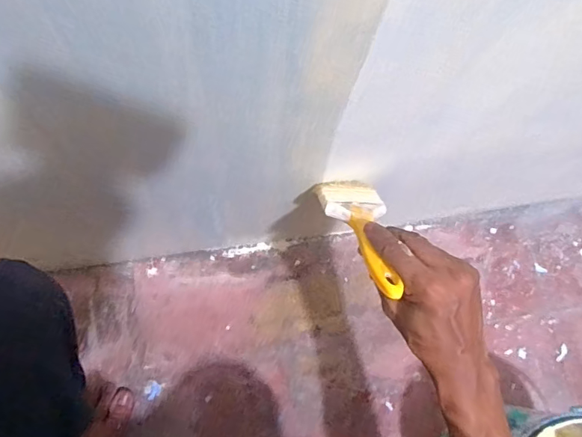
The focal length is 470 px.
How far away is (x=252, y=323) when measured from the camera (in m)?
0.665

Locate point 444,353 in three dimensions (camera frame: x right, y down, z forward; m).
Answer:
(0.120, 0.106, 0.370)

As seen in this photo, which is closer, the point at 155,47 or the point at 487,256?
the point at 155,47

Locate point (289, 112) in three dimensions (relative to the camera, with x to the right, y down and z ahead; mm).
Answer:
(-1, -79, 353)

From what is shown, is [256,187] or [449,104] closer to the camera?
[449,104]

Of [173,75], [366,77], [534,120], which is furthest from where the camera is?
[534,120]

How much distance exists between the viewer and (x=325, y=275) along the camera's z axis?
2.286 ft

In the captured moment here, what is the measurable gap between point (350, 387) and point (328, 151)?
37.2 centimetres

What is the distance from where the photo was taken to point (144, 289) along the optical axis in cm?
66.7

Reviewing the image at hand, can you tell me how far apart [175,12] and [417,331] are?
282mm

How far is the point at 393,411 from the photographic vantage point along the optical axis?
647 mm

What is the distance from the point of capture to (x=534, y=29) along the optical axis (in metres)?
0.293

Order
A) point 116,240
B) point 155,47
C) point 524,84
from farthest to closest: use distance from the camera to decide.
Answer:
point 116,240, point 524,84, point 155,47

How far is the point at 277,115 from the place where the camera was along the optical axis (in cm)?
35.6

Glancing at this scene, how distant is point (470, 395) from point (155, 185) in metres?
0.327

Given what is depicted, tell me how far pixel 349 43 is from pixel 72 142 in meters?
0.222

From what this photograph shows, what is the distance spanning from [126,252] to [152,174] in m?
0.274

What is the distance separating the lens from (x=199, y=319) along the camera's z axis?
66.2 cm

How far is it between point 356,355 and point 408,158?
31.7 cm

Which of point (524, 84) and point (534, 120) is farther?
point (534, 120)

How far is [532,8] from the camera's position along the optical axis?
27.4cm

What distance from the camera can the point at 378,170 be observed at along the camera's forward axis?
500 mm

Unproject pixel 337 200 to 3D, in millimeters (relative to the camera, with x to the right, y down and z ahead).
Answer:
(45, -17, 461)
